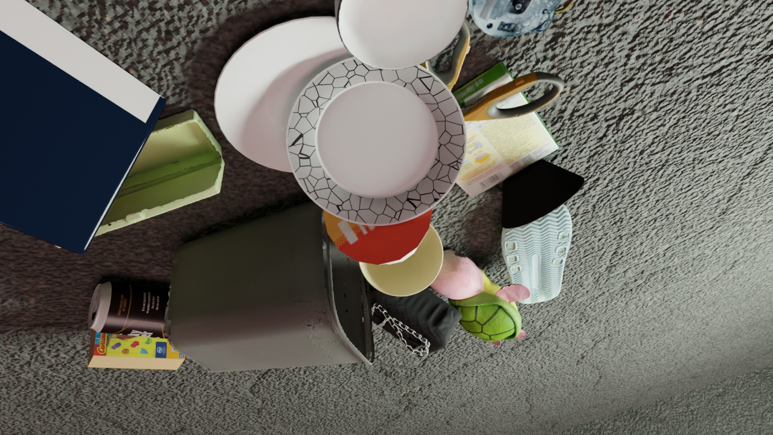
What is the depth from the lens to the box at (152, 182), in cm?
58.5
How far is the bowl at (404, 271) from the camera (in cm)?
80.1
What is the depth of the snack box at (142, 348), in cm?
84.3
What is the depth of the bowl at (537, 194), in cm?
74.6
